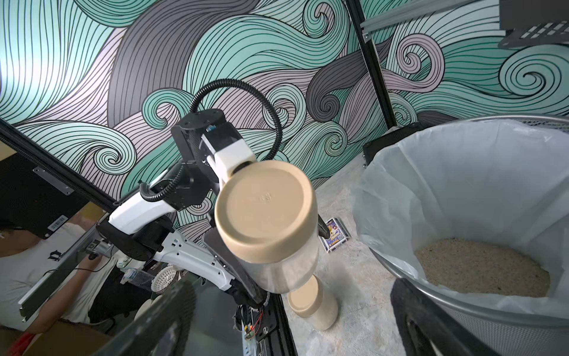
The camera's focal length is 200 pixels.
In the left-right direction, the jar near column 313, row 303 is displaced from the claw by 0.046 m to the right.
Straight-line range from the fingertips to the tan lid near column 265, row 204: 0.064 m.
Along where the gripper points, the separation between its tips and the jar near column 313, row 303 is 0.201 m.
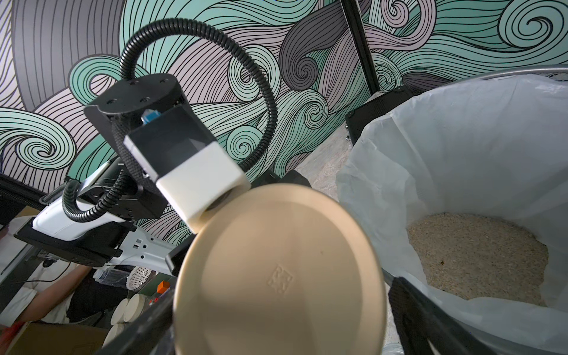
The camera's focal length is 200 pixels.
In the left-right direction, the bin liner near column 468, row 149 is displaced from the claw by 0.258 m to the right.
Along where the gripper points, the separation between its tips and the bin liner near column 468, row 149 is 0.215 m.
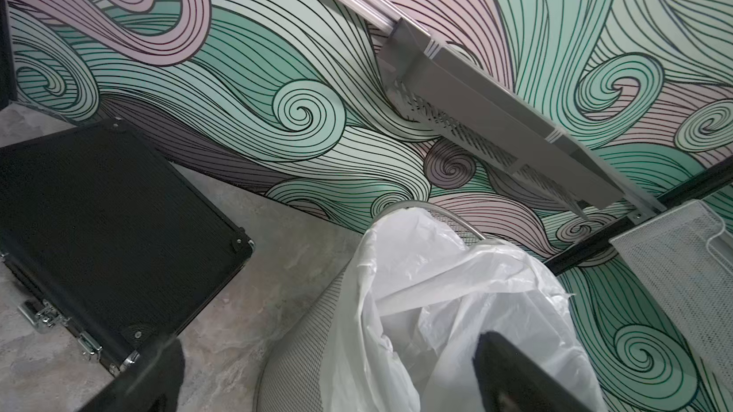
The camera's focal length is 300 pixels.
In the left-right direction, the black case near column 118, row 245 is displaced from the claw by 0.253 m to the left.
Along where the gripper points, the separation between its tips and the black case near column 118, row 245 is 0.220 m.
